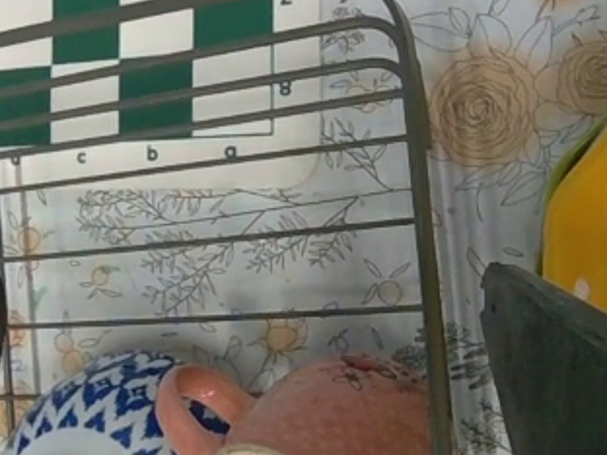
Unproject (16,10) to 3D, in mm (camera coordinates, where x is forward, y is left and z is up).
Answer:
(386, 136, 103)

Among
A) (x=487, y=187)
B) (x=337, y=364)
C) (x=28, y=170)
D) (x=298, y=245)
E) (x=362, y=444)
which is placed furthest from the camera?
(x=28, y=170)

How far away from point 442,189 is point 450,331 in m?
0.053

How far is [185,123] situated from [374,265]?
0.326ft

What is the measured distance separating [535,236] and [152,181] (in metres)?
0.160

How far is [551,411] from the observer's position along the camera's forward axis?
0.396ft

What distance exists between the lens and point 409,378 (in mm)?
295

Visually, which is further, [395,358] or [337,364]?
[395,358]

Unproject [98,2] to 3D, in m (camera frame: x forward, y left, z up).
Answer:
(0.370, 0.093, 0.102)

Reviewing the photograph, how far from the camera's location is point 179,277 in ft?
1.177

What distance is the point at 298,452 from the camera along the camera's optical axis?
0.225 meters

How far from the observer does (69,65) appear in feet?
1.233

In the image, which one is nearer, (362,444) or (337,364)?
(362,444)

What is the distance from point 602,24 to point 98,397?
0.734ft

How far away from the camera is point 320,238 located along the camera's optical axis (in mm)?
337

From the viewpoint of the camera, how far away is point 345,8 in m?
0.331

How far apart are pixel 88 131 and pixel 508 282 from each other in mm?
273

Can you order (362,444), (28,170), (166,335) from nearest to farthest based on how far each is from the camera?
(362,444) → (166,335) → (28,170)

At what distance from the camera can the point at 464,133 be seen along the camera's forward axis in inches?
12.44

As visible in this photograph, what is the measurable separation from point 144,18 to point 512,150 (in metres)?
0.167

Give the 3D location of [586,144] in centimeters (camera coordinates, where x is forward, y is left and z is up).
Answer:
(27.2, -8.9, 2.6)

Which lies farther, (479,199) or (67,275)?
(67,275)

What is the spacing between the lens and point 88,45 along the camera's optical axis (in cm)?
37.2
